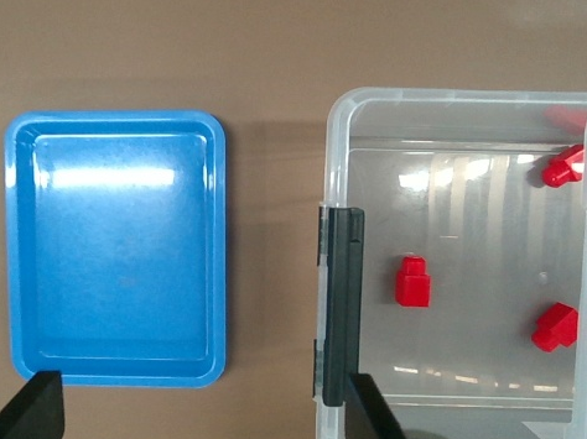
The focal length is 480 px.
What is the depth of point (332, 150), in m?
0.42
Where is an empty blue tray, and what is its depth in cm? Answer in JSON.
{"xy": [20, 241], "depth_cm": 58.2}
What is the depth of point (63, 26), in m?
0.58
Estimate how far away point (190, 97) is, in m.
0.59
